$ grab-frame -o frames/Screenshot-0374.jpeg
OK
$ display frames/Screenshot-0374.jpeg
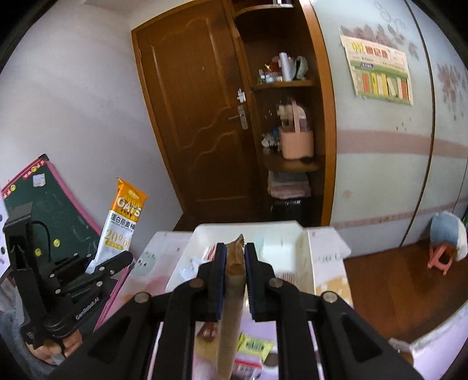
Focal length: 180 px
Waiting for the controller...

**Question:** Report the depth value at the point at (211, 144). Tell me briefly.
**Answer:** 143.1 cm or so.

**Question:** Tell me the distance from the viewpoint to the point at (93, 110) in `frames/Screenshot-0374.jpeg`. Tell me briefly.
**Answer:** Roughly 74.8 cm from the viewpoint.

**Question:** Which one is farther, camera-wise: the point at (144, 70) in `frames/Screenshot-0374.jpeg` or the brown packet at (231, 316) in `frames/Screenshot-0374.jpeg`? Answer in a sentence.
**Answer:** The point at (144, 70) in `frames/Screenshot-0374.jpeg` is further.

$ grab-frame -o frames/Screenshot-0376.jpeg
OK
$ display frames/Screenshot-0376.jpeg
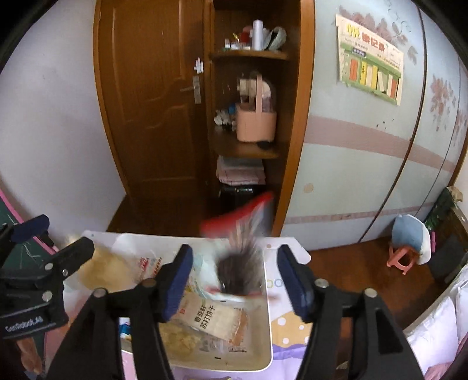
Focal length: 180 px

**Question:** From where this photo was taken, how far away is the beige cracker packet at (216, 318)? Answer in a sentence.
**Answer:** The camera is 24.6 cm from the beige cracker packet at (216, 318).

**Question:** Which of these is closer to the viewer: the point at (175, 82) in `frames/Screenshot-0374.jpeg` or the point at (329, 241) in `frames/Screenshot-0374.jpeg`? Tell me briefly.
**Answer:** The point at (329, 241) in `frames/Screenshot-0374.jpeg`, I think.

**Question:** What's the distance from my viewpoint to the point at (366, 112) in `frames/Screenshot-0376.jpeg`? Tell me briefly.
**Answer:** 52.7 cm or so.

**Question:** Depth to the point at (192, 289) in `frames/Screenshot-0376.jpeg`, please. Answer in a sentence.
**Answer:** The point at (192, 289) in `frames/Screenshot-0376.jpeg` sits about 29.7 cm away.

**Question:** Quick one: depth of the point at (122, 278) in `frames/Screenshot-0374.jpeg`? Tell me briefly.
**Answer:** 64.7 cm, roughly.

